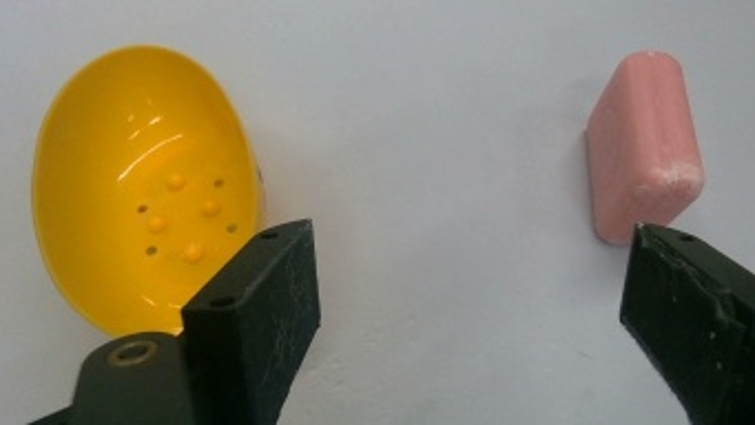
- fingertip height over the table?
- 106 millimetres.
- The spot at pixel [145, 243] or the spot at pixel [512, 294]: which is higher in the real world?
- The spot at pixel [145, 243].
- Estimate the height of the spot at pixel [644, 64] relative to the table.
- 51 millimetres.
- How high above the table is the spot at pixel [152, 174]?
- 25 millimetres.
